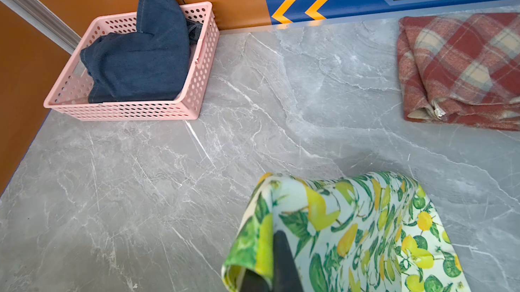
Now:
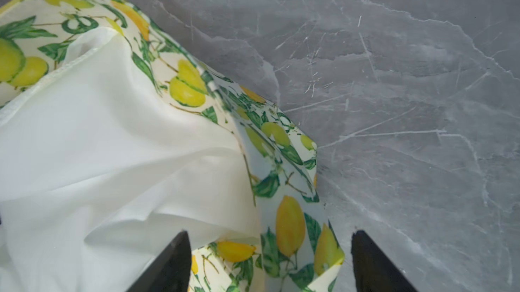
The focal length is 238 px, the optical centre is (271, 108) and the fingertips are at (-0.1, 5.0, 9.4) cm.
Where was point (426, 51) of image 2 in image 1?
[459, 185]
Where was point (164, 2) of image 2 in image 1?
[285, 130]
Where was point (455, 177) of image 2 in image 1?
[486, 288]
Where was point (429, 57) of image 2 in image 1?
[462, 190]
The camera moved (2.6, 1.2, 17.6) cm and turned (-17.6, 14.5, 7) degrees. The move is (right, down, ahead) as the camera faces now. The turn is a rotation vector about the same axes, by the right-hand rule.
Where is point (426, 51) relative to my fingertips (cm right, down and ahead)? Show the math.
Same point in image 1: (459, 185)
Lens distortion: small
With the camera's turn undone = (459, 185) rotated by (17.6, -14.5, -7) degrees = (374, 88)
Shift in x = 374 - 426 = -52 px
Pixels from centre = 374 - 271 = 103 px
Depth = (focal length * move right - pixels from centre * move ahead) / shift = (238 * 2.6 - 103 * 17.6) / (-52) = (618.8 - 1812.8) / (-52) = -1194 / (-52) = 23.0 cm
Right of the camera ≈ 15.1 cm
Down from the camera ≈ -5.1 cm
From the fingertips = (right, down, depth) - fingertips = (15.1, -5.1, 23.0) - (-0.1, 5.0, 9.4) = (15.2, -10.1, 13.6) cm
Between the fingers? no
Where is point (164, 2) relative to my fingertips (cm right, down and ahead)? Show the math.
Same point in image 1: (285, 130)
Lens distortion: small
With the camera's turn undone = (285, 130) rotated by (17.6, -14.5, -7) degrees = (222, 57)
Shift in x = 222 - 164 = 58 px
Pixels from centre = 222 - 271 = -49 px
Depth = (focal length * move right - pixels from centre * move ahead) / shift = (238 * 2.6 - (-49) * 17.6) / 58 = (618.8 - (-862.4)) / 58 = 1481.2 / 58 = 25.5 cm
Right of the camera ≈ -11.5 cm
Down from the camera ≈ -10.6 cm
From the fingertips = (right, down, depth) - fingertips = (-11.5, -10.6, 25.5) - (-0.1, 5.0, 9.4) = (-11.4, -15.6, 16.1) cm
Between the fingers? no
